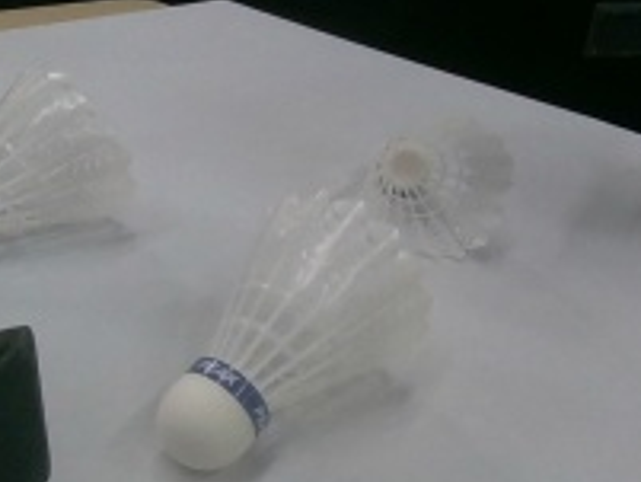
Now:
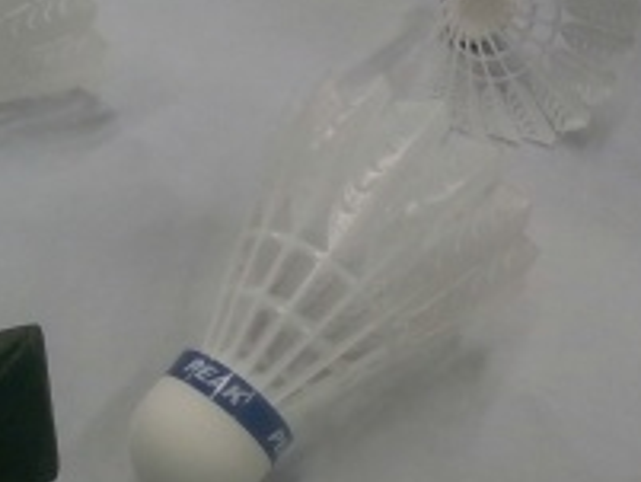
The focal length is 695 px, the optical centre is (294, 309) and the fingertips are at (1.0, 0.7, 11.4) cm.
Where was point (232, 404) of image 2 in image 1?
[231, 386]
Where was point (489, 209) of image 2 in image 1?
[395, 265]
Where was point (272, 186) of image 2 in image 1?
[254, 257]
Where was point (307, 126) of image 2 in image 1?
[276, 221]
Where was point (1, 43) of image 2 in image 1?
[65, 180]
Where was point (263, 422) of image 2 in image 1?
[251, 400]
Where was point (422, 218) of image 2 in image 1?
[353, 271]
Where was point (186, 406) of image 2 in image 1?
[199, 387]
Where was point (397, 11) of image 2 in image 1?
[347, 170]
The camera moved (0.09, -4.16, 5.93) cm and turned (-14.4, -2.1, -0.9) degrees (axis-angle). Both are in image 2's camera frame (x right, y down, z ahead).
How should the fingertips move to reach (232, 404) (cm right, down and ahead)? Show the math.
Same point in image 1: (231, 386)
Lens distortion: small
Without the rotation = (231, 386) rotated by (14.4, 2.1, 0.9) degrees = (257, 210)
Parallax in y = 210 − 404 = -194 px
Pixels from centre = 210 − 309 = -99 px
Depth = (focal length × move down − pixels from centre × move ahead) / parallax = (695 × (-4.16) − (-99) × 5.93) / (-194) = (-2891.2 − (-587.07)) / (-194) = -2304.13 / (-194) = 11.9 cm
Right of the camera = (x − centre x) × depth / focal length = (232 − 294) × 11.9 / 695 = -1.1 cm
Down from the camera = (y − centre y) × depth / focal length = (404 − 309) × 11.9 / 695 = 1.6 cm
Offset = (right, down, depth) − fingertips = (-1.1, 1.6, 11.9) − (1.0, 0.7, 11.4) = (-2.1, 0.9, 0.5) cm
Is that point where the fingertips would close? maybe
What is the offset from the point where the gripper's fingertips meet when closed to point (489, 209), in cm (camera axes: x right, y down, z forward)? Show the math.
Same point in image 1: (395, 265)
Lens distortion: small
Without the rotation = (395, 265) rotated by (14.4, 2.1, 0.9) degrees = (429, 84)
Parallax in y = 84 − 209 = -125 px
Pixels from centre = 84 − 309 = -225 px
Depth = (focal length × move down − pixels from centre × move ahead) / parallax = (695 × (-4.16) − (-225) × 5.93) / (-125) = (-2891.2 − (-1334.25)) / (-125) = -1556.95 / (-125) = 12.5 cm
Right of the camera = (x − centre x) × depth / focal length = (489 − 294) × 12.5 / 695 = 3.5 cm
Down from the camera = (y − centre y) × depth / focal length = (209 − 309) × 12.5 / 695 = -1.8 cm
Offset = (right, down, depth) − fingertips = (3.5, -1.8, 12.5) − (1.0, 0.7, 11.4) = (2.5, -2.5, 1.1) cm
Is that point where the fingertips would close? no
